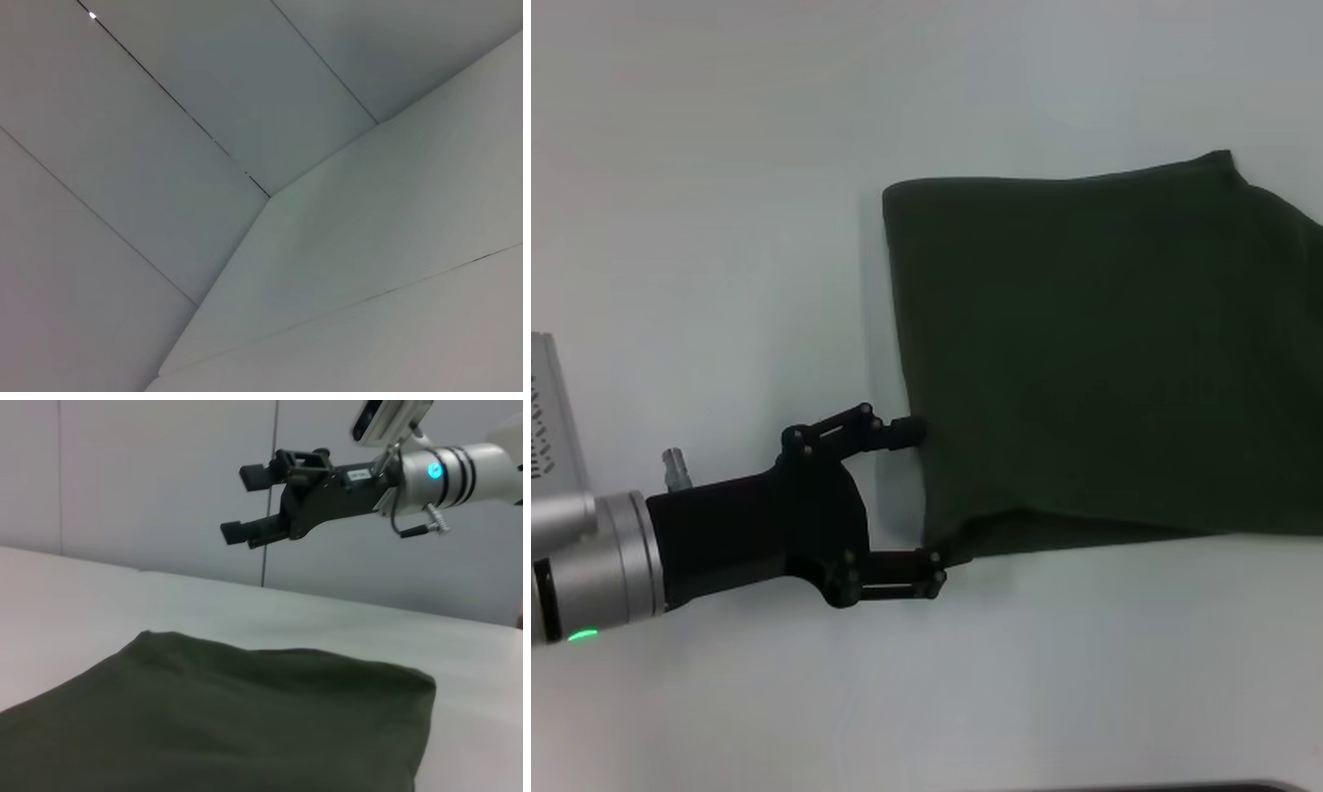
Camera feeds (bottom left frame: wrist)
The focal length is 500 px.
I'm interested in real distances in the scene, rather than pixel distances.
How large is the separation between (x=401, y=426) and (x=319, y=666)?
8.98 inches

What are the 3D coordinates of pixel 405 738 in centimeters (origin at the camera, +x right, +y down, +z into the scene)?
(10.7, 10.0, 36.0)

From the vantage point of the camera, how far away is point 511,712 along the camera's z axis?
44.2cm

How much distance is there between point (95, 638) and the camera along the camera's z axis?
531mm

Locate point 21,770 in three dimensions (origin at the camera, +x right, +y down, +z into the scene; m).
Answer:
(-0.134, 0.098, 0.287)

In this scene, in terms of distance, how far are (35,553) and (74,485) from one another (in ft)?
0.492

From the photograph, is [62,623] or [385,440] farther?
[62,623]

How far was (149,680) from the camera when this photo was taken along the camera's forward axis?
0.392 meters

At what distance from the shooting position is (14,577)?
0.755 m

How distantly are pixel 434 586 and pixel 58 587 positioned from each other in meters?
0.560

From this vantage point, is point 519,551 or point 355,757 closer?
point 355,757

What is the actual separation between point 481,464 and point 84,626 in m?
0.439

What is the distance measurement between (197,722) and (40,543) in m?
0.731

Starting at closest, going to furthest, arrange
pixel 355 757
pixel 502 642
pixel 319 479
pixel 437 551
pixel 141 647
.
pixel 355 757
pixel 319 479
pixel 141 647
pixel 502 642
pixel 437 551

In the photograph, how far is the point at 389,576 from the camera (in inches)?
30.87

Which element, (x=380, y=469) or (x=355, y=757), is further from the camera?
(x=380, y=469)

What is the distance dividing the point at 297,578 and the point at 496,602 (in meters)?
0.301

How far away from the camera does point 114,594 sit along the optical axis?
0.711 metres

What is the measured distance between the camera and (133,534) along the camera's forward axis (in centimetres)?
89.2

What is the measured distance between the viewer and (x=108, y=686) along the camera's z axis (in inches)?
15.09

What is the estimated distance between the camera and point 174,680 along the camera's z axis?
1.296 feet

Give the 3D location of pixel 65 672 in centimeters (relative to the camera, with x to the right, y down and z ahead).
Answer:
(-16.7, 6.5, 44.1)

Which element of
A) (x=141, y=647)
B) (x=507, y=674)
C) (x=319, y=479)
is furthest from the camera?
(x=507, y=674)
